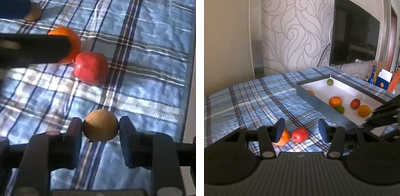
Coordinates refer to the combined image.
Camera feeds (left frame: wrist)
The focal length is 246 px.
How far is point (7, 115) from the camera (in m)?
0.21
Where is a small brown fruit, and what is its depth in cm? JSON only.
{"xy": [101, 129], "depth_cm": 13.1}
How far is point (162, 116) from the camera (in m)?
0.22
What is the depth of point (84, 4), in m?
0.33
